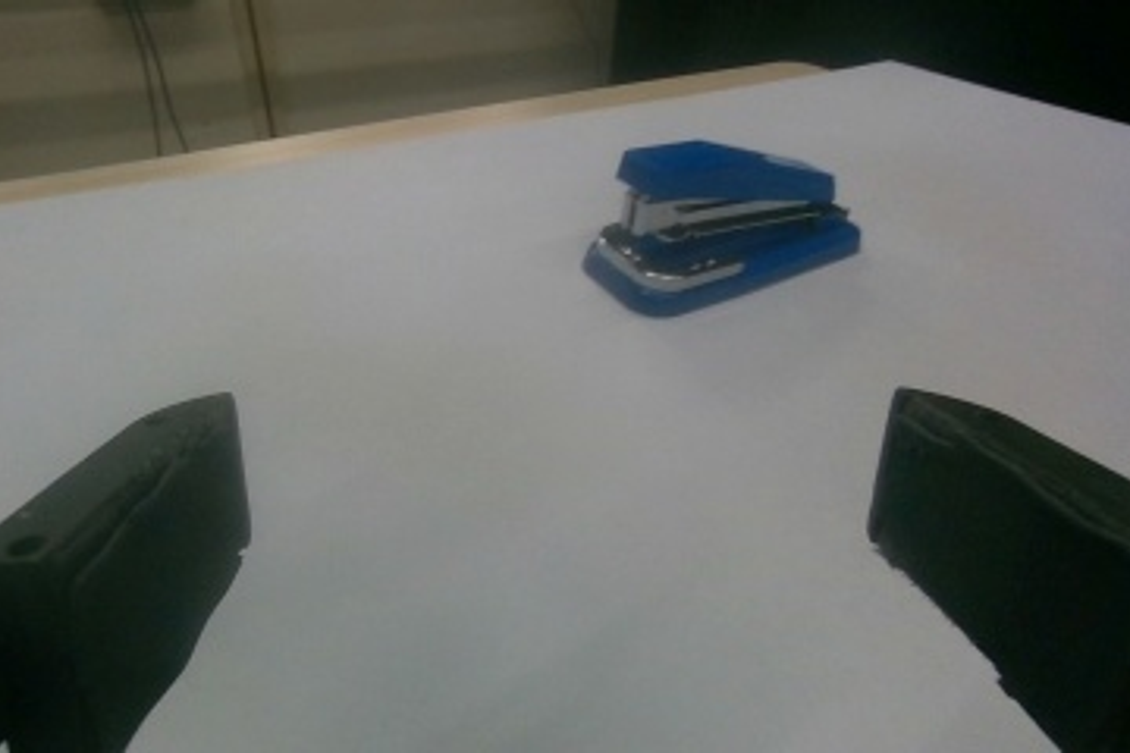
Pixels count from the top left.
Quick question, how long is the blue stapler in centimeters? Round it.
11
